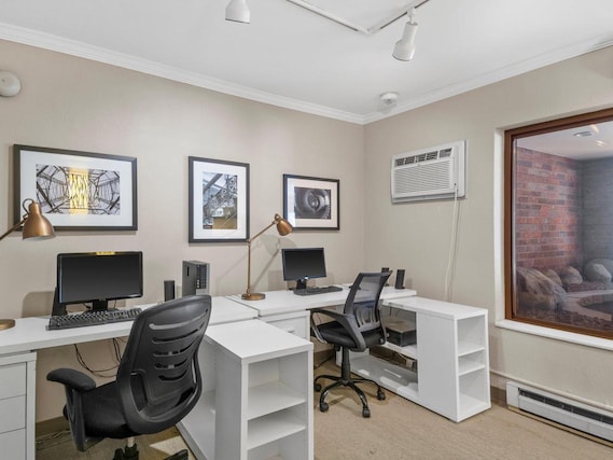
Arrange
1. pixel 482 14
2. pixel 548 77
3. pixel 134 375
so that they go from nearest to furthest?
pixel 134 375
pixel 482 14
pixel 548 77

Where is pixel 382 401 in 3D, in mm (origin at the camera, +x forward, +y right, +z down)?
(2913, 615, 1384)

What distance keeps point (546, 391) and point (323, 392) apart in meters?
1.65

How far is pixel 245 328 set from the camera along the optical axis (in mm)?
2207

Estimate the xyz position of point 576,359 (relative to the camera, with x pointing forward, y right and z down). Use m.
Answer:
(2.59, 1.90, 0.91)

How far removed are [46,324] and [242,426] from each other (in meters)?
1.33

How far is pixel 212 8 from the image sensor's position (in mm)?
2087

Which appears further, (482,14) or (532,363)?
(532,363)

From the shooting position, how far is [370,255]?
4.09 metres

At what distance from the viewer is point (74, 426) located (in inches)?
60.4

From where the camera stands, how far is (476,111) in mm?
3150

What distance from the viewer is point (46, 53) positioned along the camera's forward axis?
2.37 metres

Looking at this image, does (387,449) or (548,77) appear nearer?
(387,449)

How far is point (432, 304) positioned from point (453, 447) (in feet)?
3.57

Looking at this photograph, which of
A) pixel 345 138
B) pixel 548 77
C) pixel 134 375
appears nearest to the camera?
pixel 134 375

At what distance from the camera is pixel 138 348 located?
1492mm

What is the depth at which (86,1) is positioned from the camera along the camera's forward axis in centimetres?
200

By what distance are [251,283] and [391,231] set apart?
5.23 ft

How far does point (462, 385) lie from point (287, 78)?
116 inches

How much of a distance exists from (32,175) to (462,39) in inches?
119

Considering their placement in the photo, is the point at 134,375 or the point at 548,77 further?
the point at 548,77

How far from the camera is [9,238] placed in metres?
2.24

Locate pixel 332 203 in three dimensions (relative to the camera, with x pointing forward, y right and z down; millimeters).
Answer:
(3895, 277, -293)
